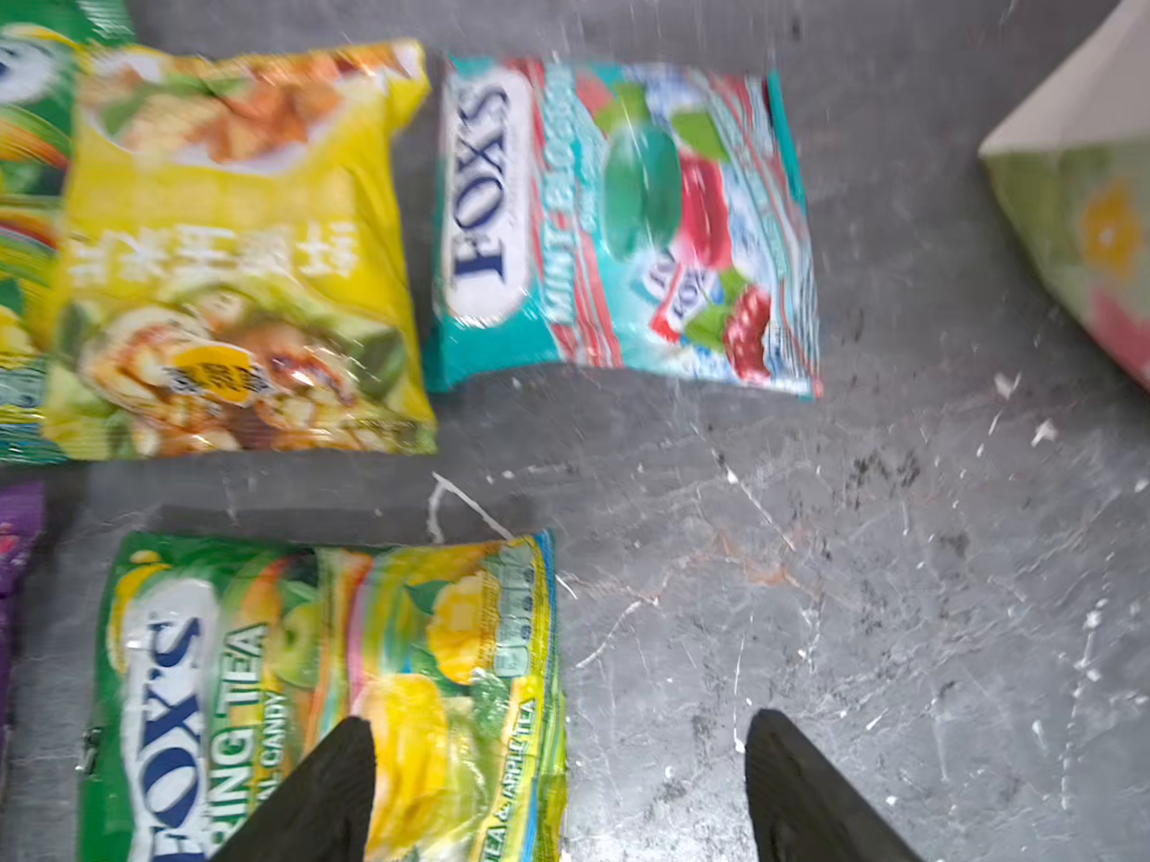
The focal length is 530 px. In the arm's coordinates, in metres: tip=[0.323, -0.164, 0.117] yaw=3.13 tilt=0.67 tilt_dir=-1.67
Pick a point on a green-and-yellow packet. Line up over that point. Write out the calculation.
Green-and-yellow packet: pixel (410, 678)
Spot straight below the gripper: (537, 674)
Offset right in the image ≈ -0.038 m
Offset up in the image ≈ 0.000 m
Image right, in the arm's axes = (cos(yaw), sin(yaw)) = (cos(3.13), sin(3.13)) = (-1.000, 0.012)
Image up, in the arm's axes = (-sin(yaw), cos(yaw)) = (-0.012, -1.000)
Move = offset right × image right + offset up × image up = -0.038 × (-1.000, 0.012) + 0.000 × (-0.012, -1.000) = (0.038, 0.000) m
Target = tip + move = (0.323, -0.164) + (0.038, 0.000) = (0.361, -0.164) m
Distance to move = √(0.038² + 0.000²) = 0.038 m
Already lined up (within 0.02 m)? 0.038 ≥ 0.02, so no
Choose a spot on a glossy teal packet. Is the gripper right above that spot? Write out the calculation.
Glossy teal packet: pixel (622, 229)
Spot straight below the gripper: (537, 674)
Offset right in the image ≈ 0.029 m
Offset up in the image ≈ 0.139 m
Image right, in the arm's axes = (cos(yaw), sin(yaw)) = (cos(3.13), sin(3.13)) = (-1.000, 0.012)
Image up, in the arm's axes = (-sin(yaw), cos(yaw)) = (-0.012, -1.000)
Move = offset right × image right + offset up × image up = 0.029 × (-1.000, 0.012) + 0.139 × (-0.012, -1.000) = (-0.031, -0.139) m
Target = tip + move = (0.323, -0.164) + (-0.031, -0.139) = (0.292, -0.303) m
Distance to move = √((-0.031)² + (-0.139)²) = 0.142 m
Lined up (within 0.02 m)? 0.142 ≥ 0.02, so no
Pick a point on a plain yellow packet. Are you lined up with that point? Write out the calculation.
Plain yellow packet: pixel (238, 254)
Spot straight below the gripper: (537, 674)
Offset right in the image ≈ -0.093 m
Offset up in the image ≈ 0.118 m
Image right, in the arm's axes = (cos(yaw), sin(yaw)) = (cos(3.13), sin(3.13)) = (-1.000, 0.012)
Image up, in the arm's axes = (-sin(yaw), cos(yaw)) = (-0.012, -1.000)
Move = offset right × image right + offset up × image up = -0.093 × (-1.000, 0.012) + 0.118 × (-0.012, -1.000) = (0.092, -0.119) m
Target = tip + move = (0.323, -0.164) + (0.092, -0.119) = (0.415, -0.283) m
Distance to move = √(0.092² + (-0.119)²) = 0.150 m
Lined up (within 0.02 m)? 0.150 ≥ 0.02, so no
